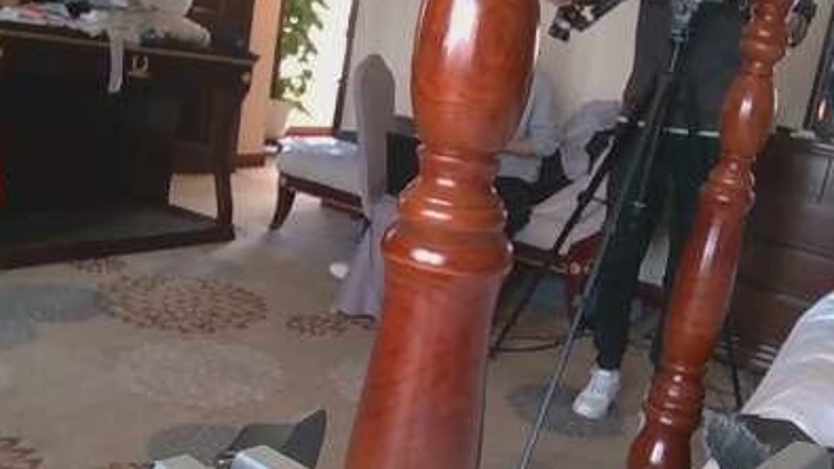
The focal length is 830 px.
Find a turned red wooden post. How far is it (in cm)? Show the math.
Pixel: (448, 254)
Edges: (412, 95), (521, 112)
Span in the image = sqrt((521 - 412)**2 + (112 - 95)**2) = 110 px
True span ~ 6.9 cm
Depth = focal length * true span / span in the image = 830 * 6.9 / 110 = 52.1 cm
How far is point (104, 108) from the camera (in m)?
3.297
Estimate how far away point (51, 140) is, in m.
3.140
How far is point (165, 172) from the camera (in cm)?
371.7
